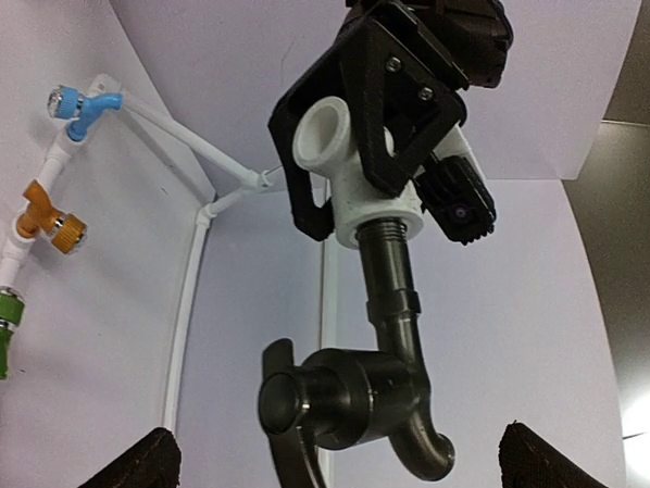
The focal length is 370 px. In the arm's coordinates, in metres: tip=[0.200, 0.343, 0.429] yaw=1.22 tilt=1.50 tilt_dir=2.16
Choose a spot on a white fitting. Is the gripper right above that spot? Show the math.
White fitting: at (324, 149)
Going straight down, the gripper lands at: (329, 448)
Gap right in the picture ≈ 0.003 m
Gap up in the picture ≈ 0.111 m
Picture right, in the arm's axes = (cos(yaw), sin(yaw)) = (cos(1.22), sin(1.22)) = (0.344, 0.939)
Picture up, in the arm's axes = (-sin(yaw), cos(yaw)) = (-0.939, 0.344)
Move = gap right * picture right + gap up * picture up = 0.003 * (0.344, 0.939) + 0.111 * (-0.939, 0.344) = (-0.103, 0.041) m
Goal = tip + move = (0.200, 0.343) + (-0.103, 0.041) = (0.097, 0.384) m
Length of the move = sqrt((-0.103)^2 + 0.041^2) = 0.111 m
Lined up (within 0.02 m)? 0.111 >= 0.02, so no
